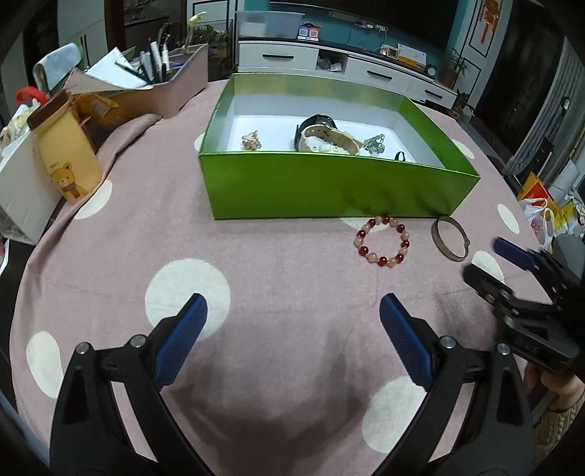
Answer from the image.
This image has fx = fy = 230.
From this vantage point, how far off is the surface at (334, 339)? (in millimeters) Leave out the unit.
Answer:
149
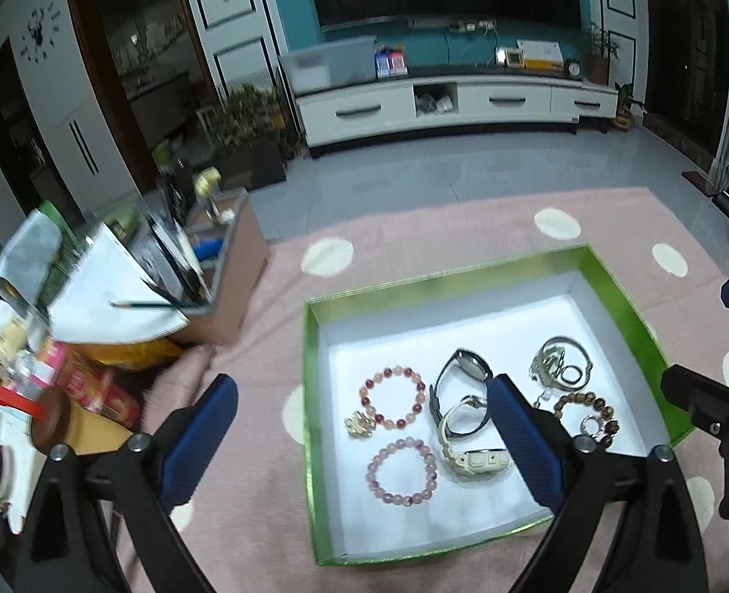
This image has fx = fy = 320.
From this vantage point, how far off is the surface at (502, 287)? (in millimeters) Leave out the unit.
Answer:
282
